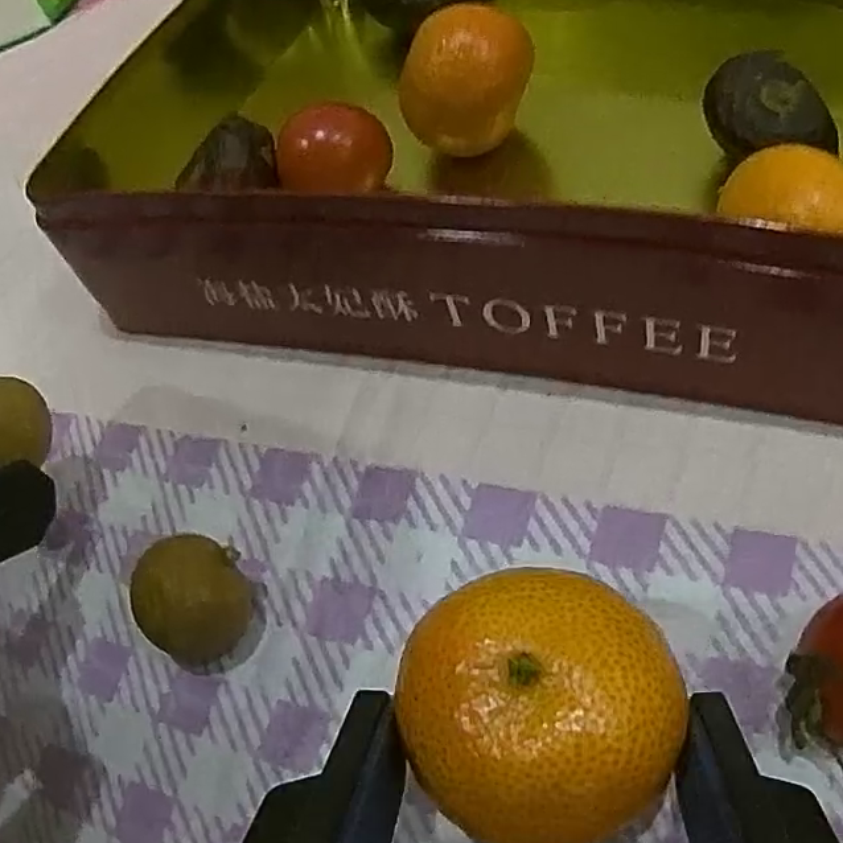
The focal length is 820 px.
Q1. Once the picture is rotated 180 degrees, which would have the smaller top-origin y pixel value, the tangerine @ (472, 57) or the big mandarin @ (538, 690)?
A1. the big mandarin

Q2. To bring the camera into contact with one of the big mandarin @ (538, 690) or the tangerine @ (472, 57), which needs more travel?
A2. the tangerine

